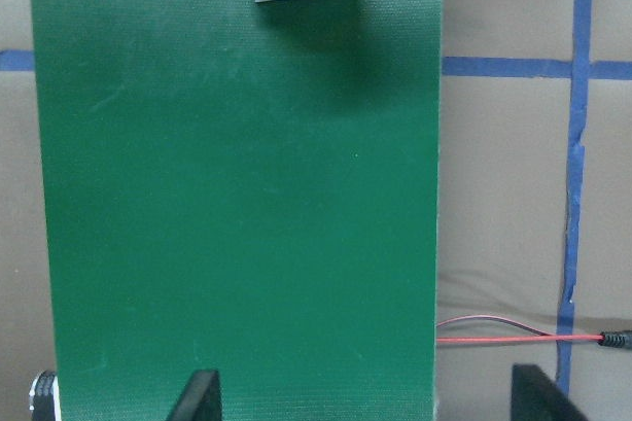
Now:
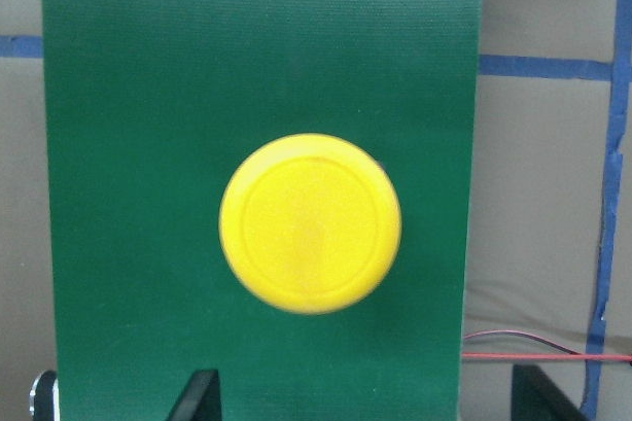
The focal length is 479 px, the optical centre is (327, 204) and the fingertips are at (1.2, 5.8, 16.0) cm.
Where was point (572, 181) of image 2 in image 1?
[538, 173]
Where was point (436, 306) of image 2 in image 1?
[409, 294]
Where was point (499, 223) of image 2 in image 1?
[470, 215]
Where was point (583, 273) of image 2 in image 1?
[551, 259]
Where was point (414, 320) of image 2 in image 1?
[389, 309]
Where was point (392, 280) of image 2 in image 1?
[368, 272]
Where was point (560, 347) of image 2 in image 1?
[532, 329]
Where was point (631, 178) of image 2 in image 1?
[593, 169]
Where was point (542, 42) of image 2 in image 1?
[506, 43]
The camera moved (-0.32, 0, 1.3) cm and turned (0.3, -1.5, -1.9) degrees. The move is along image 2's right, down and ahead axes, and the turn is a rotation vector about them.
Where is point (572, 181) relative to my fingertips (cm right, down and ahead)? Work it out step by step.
Match in image 1: (538, 173)
Lens distortion: small
With the camera's turn undone = (538, 173) rotated by (-0.3, 1.5, 1.9) degrees = (554, 182)
Parallax in x = 554 - 572 = -18 px
Pixels from centre = 554 - 327 = 227 px
Depth = (focal length * move right - pixels from centre * move ahead) / parallax = (479 * (-0.32) - 227 * 1.3) / (-18) = (-153.28 - 295.1) / (-18) = -448.38 / (-18) = 24.9 cm
Right of the camera = (x - centre x) * depth / focal length = (572 - 327) * 24.9 / 479 = 12.7 cm
Down from the camera = (y - centre y) * depth / focal length = (181 - 204) * 24.9 / 479 = -1.2 cm
From the fingertips = (right, down, depth) - fingertips = (12.7, -1.2, 24.9) - (1.2, 5.8, 16.0) = (11.5, -7.0, 8.9) cm
Would closing now pinch that exact spot? no
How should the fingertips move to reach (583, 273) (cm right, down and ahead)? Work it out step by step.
Match in image 1: (551, 259)
Lens distortion: small
With the camera's turn undone = (551, 259) rotated by (-0.3, 1.5, 1.9) degrees = (565, 270)
Parallax in x = 565 - 583 = -18 px
Pixels from centre = 565 - 327 = 238 px
Depth = (focal length * move right - pixels from centre * move ahead) / parallax = (479 * (-0.32) - 238 * 1.3) / (-18) = (-153.28 - 309.4) / (-18) = -462.68 / (-18) = 25.7 cm
Right of the camera = (x - centre x) * depth / focal length = (583 - 327) * 25.7 / 479 = 13.7 cm
Down from the camera = (y - centre y) * depth / focal length = (273 - 204) * 25.7 / 479 = 3.7 cm
From the fingertips = (right, down, depth) - fingertips = (13.7, 3.7, 25.7) - (1.2, 5.8, 16.0) = (12.5, -2.1, 9.7) cm
Would closing now pinch that exact spot? no
